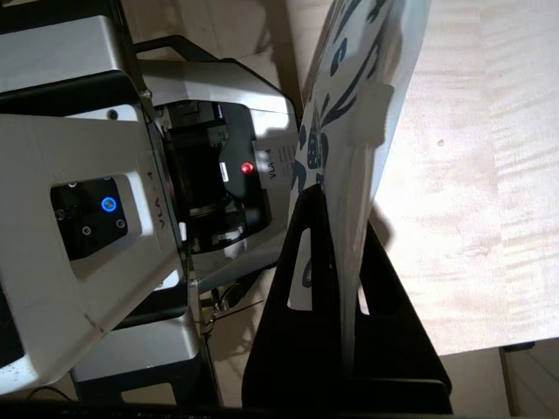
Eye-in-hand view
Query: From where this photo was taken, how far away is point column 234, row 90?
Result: Estimated at 80.2cm.
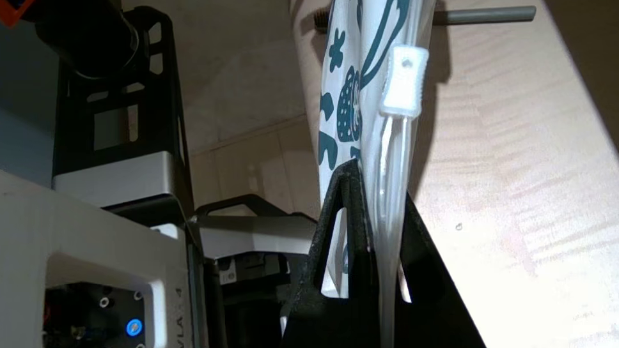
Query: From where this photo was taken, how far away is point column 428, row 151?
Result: Estimated at 30.7cm.
